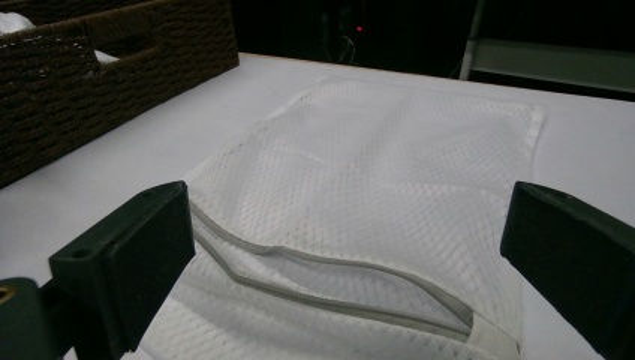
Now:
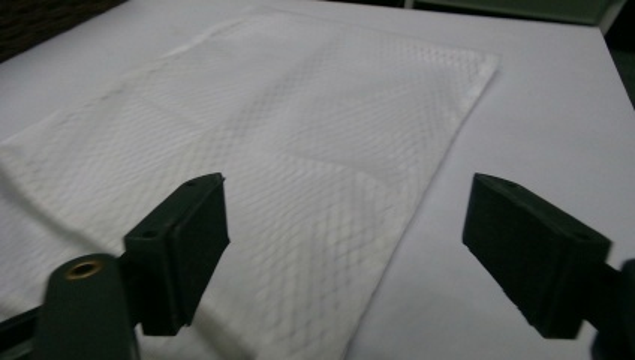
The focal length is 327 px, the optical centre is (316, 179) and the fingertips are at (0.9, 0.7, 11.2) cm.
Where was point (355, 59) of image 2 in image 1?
[425, 113]
